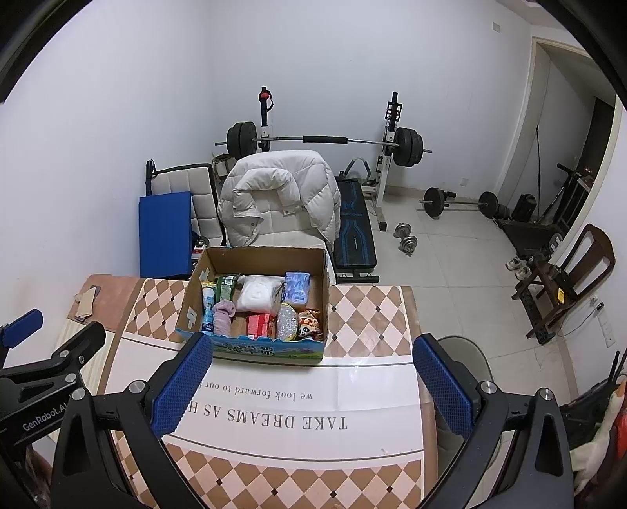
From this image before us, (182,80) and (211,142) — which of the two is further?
(211,142)

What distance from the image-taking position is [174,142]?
1210 millimetres

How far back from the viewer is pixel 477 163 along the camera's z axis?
6.443ft

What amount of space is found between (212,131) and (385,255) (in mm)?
1761

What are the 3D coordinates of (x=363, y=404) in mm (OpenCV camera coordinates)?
(112, 308, 465)

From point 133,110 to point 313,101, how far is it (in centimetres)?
142.4

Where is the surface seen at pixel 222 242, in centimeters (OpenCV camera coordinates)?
(-50.2, -13.1, 127.0)

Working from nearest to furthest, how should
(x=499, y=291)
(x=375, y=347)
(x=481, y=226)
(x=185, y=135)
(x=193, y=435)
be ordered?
1. (x=193, y=435)
2. (x=375, y=347)
3. (x=185, y=135)
4. (x=499, y=291)
5. (x=481, y=226)

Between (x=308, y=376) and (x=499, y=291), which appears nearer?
(x=308, y=376)

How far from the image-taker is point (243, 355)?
1.767 ft

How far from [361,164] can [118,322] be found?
2.139 metres

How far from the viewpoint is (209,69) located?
52.64 inches

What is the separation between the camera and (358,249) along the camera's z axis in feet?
5.354

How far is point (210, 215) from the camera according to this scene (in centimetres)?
117.5

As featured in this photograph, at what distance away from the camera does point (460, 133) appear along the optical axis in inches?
69.12

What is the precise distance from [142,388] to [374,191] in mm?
2268

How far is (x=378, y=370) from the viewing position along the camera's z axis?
518 mm
